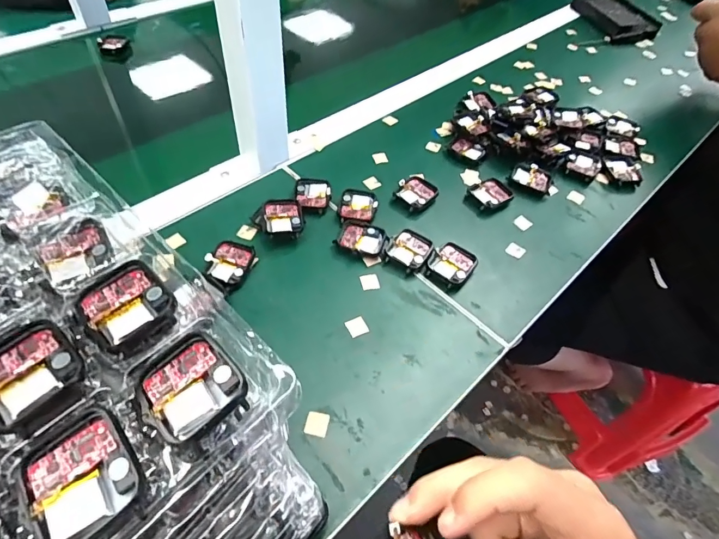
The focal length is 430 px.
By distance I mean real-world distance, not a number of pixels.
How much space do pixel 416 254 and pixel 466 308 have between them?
0.221 feet

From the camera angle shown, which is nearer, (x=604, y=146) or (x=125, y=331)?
(x=125, y=331)

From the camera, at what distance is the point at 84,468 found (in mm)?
155

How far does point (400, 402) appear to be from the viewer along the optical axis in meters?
0.317

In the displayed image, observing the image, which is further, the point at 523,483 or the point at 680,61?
the point at 680,61

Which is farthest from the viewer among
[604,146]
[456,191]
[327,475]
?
[604,146]

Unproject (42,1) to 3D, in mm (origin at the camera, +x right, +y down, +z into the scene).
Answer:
(-539, -456, 705)

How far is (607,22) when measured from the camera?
2.440 ft

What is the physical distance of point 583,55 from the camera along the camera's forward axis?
2.309ft

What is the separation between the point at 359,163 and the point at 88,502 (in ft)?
1.339

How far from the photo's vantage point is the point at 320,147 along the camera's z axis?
50.3cm

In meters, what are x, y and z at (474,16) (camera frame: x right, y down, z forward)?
(0.445, -0.989, 1.691)

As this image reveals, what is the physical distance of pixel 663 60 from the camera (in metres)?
0.702

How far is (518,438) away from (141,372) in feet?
3.483

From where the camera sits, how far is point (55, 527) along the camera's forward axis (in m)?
0.144

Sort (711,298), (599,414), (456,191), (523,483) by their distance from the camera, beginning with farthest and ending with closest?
(599,414)
(711,298)
(456,191)
(523,483)

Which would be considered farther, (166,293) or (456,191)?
(456,191)

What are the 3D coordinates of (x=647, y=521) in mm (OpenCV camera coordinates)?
(648, 570, 994)

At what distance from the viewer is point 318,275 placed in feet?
1.268

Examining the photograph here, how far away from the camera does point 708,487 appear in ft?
3.395

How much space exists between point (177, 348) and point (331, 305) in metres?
0.190

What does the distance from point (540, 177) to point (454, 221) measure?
0.122 meters

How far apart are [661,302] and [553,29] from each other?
48.3 cm
